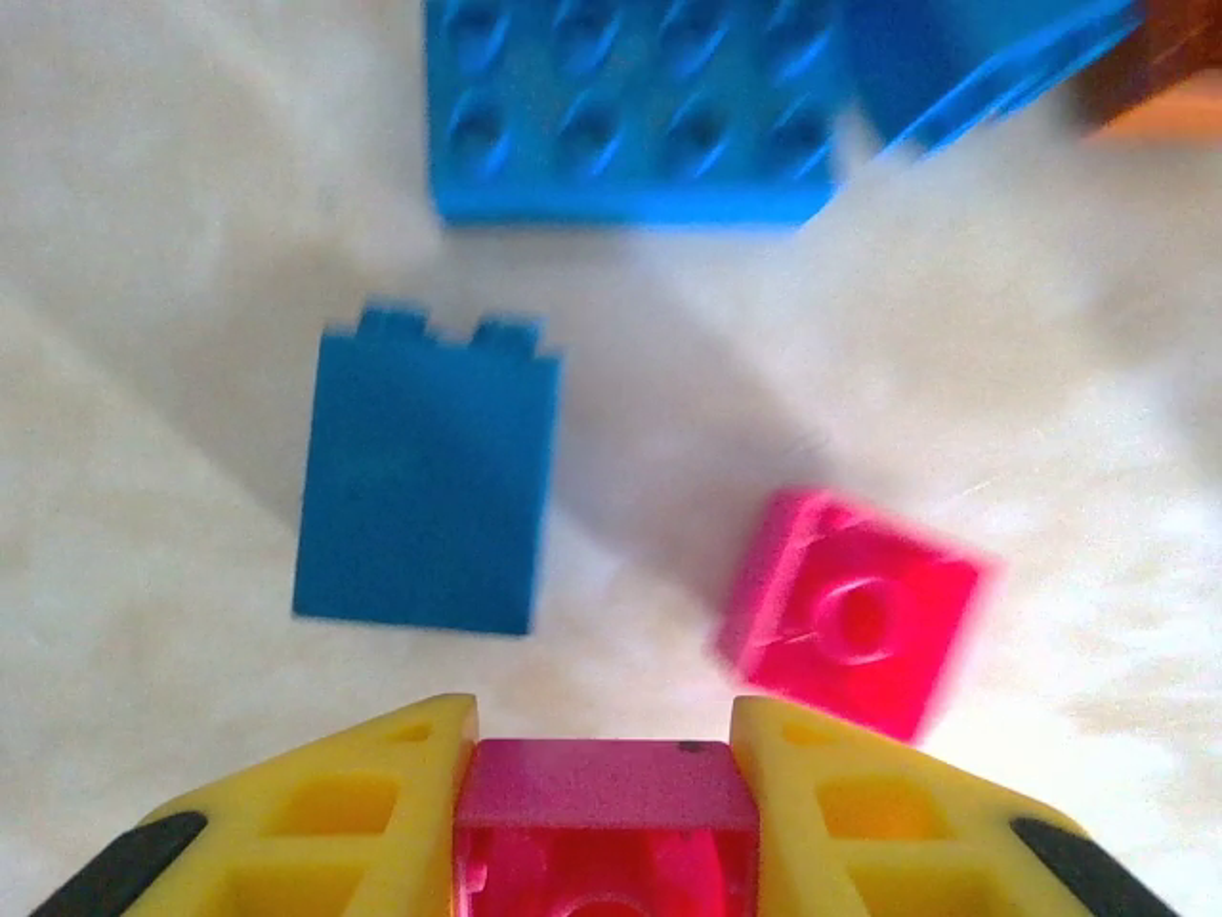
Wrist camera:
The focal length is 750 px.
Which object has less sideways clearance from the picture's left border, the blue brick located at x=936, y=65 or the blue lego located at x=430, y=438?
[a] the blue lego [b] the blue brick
[a]
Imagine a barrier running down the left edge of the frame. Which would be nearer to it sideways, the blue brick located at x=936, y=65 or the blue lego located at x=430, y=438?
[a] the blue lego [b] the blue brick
[a]
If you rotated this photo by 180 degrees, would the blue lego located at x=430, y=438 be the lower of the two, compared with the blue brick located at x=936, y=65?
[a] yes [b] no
[b]
